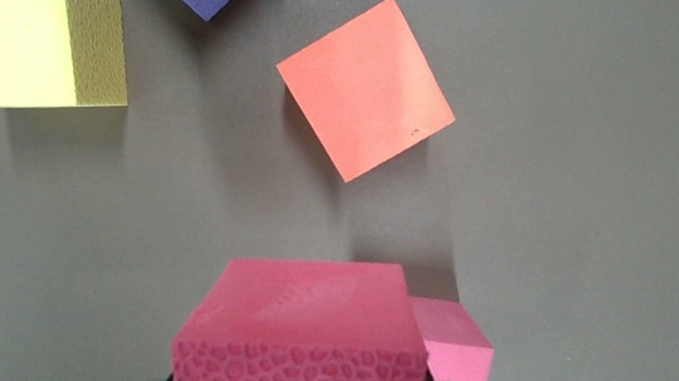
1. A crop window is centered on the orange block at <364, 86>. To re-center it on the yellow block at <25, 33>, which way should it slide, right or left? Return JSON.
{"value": "left"}
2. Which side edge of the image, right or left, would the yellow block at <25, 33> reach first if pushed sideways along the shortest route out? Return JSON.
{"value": "left"}
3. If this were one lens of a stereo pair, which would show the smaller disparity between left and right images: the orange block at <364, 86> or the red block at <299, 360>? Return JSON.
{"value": "the orange block"}
